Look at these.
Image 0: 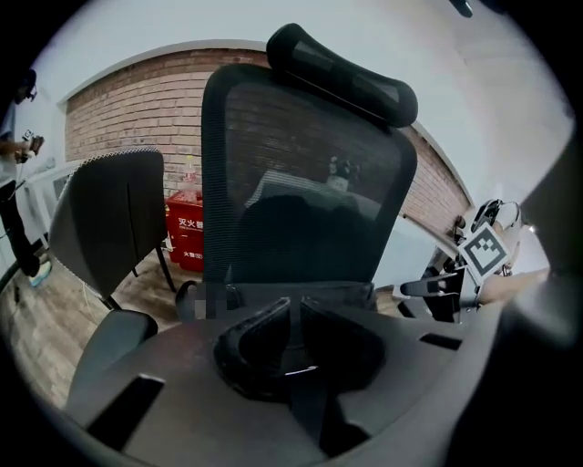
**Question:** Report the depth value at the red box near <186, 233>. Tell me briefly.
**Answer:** Approximately 70 cm.

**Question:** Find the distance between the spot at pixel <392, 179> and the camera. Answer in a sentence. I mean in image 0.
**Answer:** I'd say 28 cm.

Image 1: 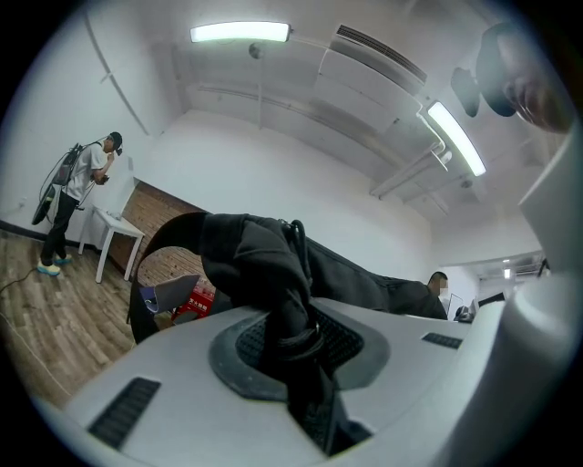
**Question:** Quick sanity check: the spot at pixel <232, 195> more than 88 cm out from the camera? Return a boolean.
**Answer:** true

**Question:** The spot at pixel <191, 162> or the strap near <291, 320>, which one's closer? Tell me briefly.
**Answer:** Should be the strap near <291, 320>.

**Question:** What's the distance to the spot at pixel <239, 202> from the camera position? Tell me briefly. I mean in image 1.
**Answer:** Estimated at 158 cm.

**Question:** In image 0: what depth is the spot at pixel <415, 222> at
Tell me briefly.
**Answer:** 107 cm.

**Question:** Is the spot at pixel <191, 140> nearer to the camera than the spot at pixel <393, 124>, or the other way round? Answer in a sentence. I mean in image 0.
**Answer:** It looks like the spot at pixel <393, 124> is nearer.

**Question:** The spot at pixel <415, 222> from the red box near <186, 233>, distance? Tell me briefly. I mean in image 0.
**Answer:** 187 cm or so.

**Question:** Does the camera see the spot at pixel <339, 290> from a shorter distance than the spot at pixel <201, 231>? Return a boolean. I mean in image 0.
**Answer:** true

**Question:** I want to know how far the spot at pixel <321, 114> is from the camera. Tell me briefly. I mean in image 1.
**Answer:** Roughly 149 cm.

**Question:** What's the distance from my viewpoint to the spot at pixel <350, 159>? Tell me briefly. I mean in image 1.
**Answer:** Estimated at 191 cm.

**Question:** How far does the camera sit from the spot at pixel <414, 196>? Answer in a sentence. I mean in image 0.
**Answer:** The spot at pixel <414, 196> sits about 100 cm away.

